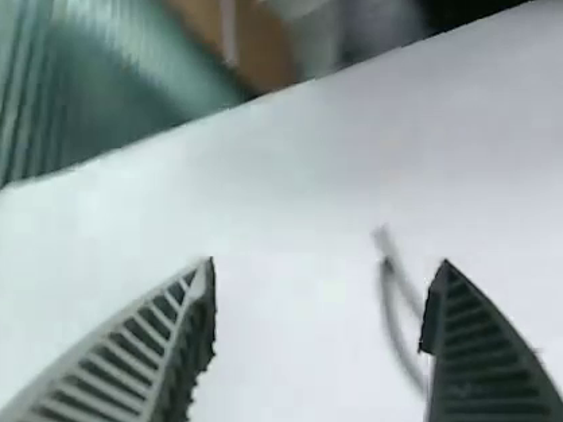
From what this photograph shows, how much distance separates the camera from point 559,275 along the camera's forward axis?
0.34 m

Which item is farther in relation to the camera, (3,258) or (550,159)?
(3,258)

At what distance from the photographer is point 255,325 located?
0.39 m

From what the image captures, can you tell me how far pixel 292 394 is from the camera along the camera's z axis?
368 millimetres

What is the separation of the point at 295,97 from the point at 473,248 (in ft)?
0.51

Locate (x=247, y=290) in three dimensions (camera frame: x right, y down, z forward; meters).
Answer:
(-0.022, 0.051, 0.398)

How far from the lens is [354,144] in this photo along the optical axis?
0.40 meters

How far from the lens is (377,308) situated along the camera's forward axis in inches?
14.43

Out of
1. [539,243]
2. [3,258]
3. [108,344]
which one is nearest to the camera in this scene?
[108,344]

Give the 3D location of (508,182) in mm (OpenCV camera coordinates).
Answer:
(129, -17, 359)

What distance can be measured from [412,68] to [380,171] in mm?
73

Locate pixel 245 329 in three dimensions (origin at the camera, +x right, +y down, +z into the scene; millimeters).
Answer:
(-23, 74, 390)

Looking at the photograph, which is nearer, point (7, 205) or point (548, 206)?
point (548, 206)

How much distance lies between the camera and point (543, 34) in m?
0.37

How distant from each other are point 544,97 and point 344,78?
124 millimetres

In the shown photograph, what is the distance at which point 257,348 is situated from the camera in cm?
38.4

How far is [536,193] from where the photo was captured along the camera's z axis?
13.80 inches

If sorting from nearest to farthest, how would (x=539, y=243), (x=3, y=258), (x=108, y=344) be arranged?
(x=108, y=344), (x=539, y=243), (x=3, y=258)

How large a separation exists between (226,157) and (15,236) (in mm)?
196

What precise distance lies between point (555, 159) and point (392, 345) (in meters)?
0.14

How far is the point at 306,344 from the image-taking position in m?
0.38

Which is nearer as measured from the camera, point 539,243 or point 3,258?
point 539,243

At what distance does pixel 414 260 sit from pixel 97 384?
0.972 ft
